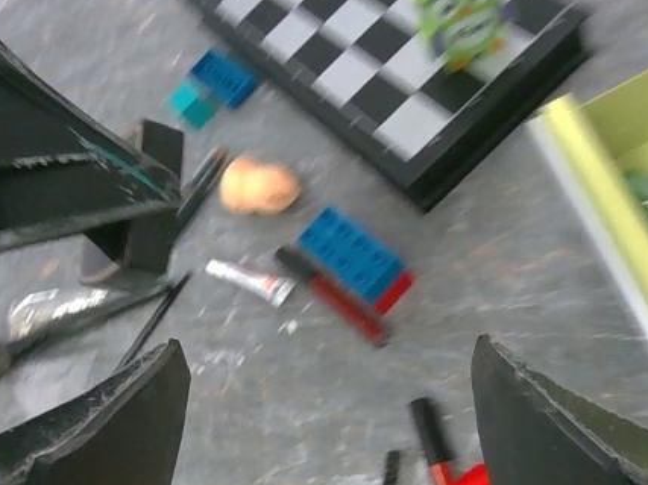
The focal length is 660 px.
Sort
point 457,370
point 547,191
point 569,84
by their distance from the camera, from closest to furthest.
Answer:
point 457,370
point 547,191
point 569,84

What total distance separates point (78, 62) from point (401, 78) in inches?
15.06

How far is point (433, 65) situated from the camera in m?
0.436

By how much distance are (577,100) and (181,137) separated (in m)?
0.272

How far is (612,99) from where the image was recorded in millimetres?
280

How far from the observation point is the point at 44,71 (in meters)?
0.689

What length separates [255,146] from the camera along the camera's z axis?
0.523m

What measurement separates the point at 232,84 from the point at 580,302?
32.9 cm

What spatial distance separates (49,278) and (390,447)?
0.335 metres

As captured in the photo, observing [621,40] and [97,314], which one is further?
[97,314]

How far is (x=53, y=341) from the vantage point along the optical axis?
519 millimetres

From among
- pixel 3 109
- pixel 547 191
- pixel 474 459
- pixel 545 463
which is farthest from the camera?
pixel 547 191

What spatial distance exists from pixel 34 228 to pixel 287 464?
9.45 inches

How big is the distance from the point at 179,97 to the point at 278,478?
0.315 meters

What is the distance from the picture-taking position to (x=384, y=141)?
1.397 ft

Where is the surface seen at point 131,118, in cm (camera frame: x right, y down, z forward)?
(-17.3, -11.0, 59.9)

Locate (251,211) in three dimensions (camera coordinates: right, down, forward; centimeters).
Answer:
(-5.4, -2.3, 49.1)

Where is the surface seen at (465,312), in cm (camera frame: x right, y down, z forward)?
(8.5, 4.3, 39.3)

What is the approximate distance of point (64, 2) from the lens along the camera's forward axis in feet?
2.401

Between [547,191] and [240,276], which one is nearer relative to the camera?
[547,191]

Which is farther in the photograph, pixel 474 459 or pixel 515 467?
pixel 474 459

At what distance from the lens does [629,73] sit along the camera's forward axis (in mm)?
419

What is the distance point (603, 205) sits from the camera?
25.3 cm
